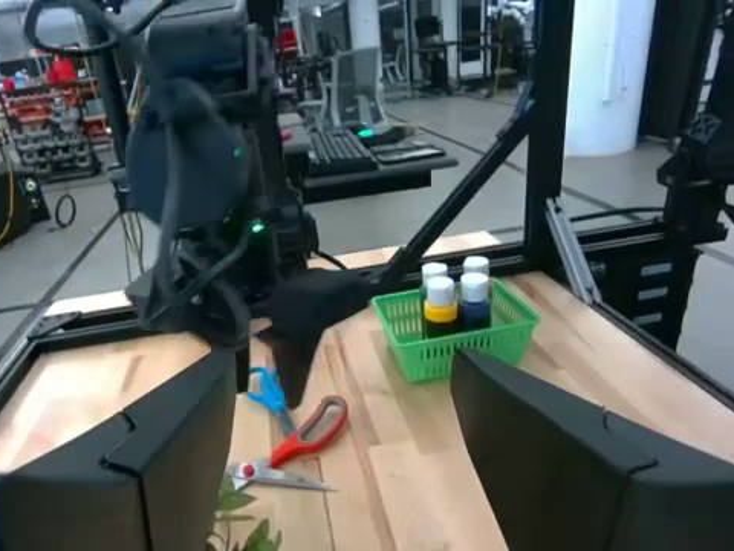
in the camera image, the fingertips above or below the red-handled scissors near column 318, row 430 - above
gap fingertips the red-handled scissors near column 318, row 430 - 39 centimetres
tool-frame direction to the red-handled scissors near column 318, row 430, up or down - down
